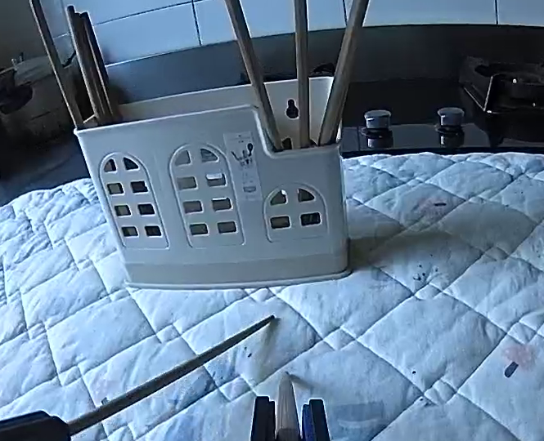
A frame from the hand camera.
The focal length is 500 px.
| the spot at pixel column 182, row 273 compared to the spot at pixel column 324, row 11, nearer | spot at pixel column 182, row 273 |
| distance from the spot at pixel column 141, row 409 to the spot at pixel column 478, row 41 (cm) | 98.1 |
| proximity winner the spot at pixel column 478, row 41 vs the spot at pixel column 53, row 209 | spot at pixel column 53, row 209 |
